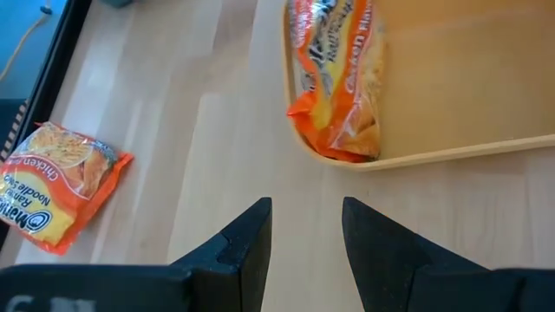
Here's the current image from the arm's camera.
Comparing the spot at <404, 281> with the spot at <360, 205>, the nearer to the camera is the spot at <404, 281>.
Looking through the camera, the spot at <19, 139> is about thirty-five centimetres away.
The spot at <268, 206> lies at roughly ten centimetres from the camera.
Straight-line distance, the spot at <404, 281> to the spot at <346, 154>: thirteen centimetres.
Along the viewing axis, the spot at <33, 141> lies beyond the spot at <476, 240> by twelve centimetres.
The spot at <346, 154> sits eighteen centimetres from the camera.
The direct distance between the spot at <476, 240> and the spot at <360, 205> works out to fifteen centimetres.
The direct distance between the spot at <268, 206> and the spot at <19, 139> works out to forty-one centimetres.
